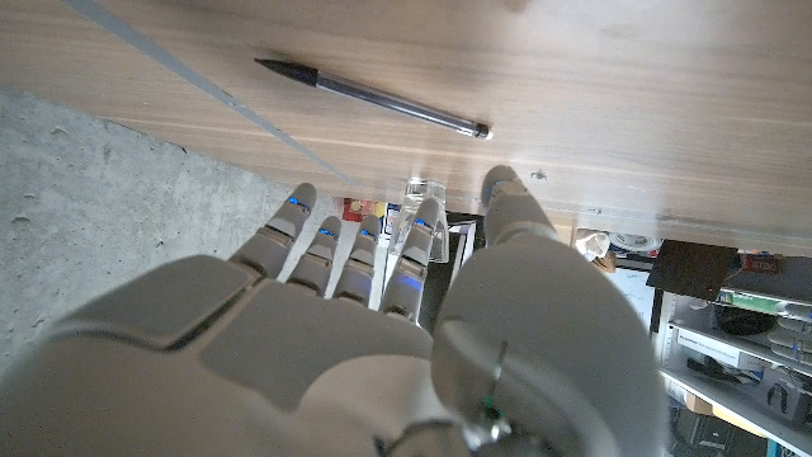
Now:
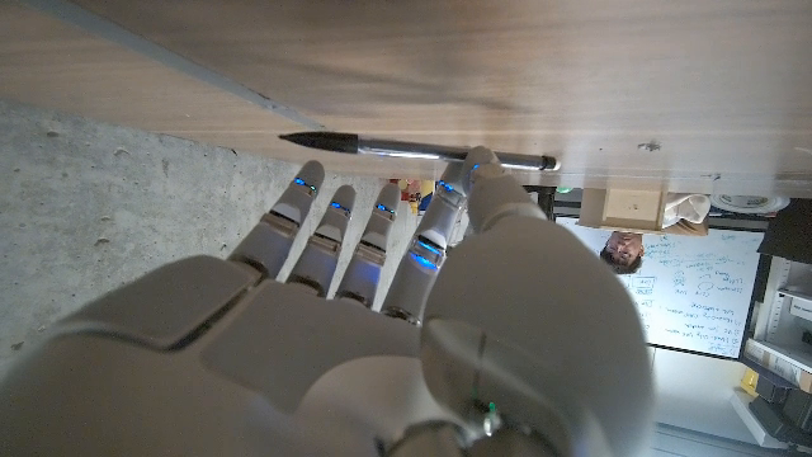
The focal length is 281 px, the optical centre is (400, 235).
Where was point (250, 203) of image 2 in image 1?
[195, 203]
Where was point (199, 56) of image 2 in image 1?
[175, 49]
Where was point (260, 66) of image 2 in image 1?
[228, 65]
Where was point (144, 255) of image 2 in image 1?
[67, 241]
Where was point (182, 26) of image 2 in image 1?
[167, 23]
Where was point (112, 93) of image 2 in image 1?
[71, 69]
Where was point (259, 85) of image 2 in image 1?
[224, 82]
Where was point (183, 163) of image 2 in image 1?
[127, 152]
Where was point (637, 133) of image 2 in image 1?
[526, 162]
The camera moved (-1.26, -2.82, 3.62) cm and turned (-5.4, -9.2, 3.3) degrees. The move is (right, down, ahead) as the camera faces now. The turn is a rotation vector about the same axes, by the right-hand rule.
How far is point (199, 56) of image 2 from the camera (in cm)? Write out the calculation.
In image 1: (175, 49)
Lens distortion: small, but non-square pixels can throw off triangulation
Estimated depth ≈ 12.8 cm
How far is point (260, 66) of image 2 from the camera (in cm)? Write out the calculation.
In image 1: (228, 65)
Lens distortion: small, but non-square pixels can throw off triangulation
Estimated depth ≈ 13.2 cm
